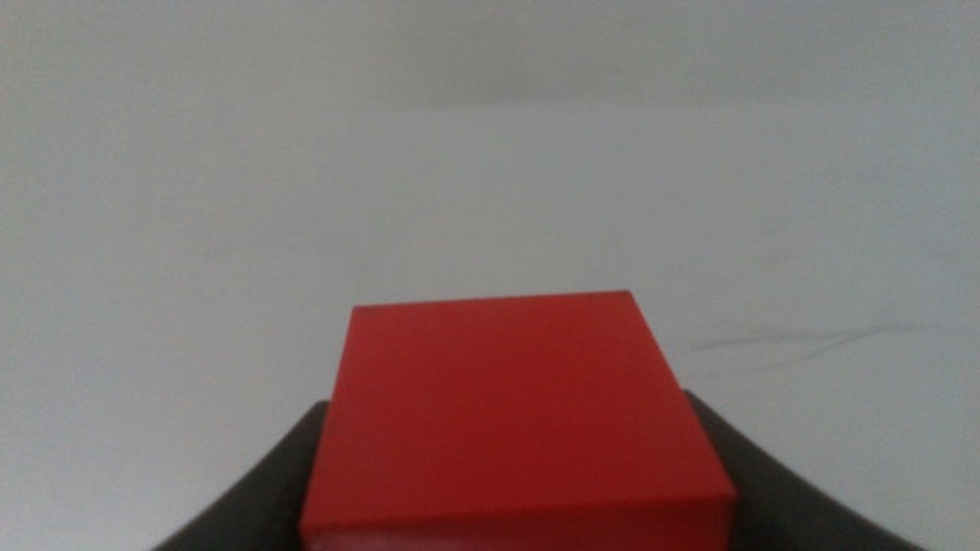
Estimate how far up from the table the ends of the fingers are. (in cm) I'd estimate 9.6 cm.
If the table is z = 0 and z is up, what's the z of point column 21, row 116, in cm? Its height is 0.0 cm.
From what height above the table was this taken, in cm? It's 20.2 cm up.
